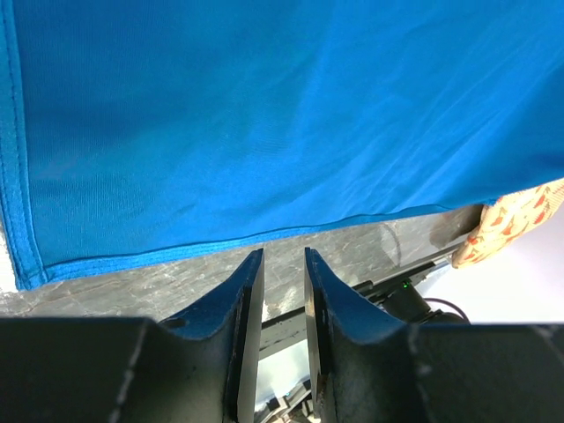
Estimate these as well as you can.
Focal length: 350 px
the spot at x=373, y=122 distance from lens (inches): 8.7
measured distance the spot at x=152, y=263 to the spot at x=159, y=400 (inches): 7.0
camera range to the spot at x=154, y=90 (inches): 5.2
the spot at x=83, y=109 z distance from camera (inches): 4.9
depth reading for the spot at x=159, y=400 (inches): 1.7
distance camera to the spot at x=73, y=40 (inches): 4.2
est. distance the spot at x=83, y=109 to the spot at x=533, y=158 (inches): 16.8
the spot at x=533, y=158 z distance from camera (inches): 14.7
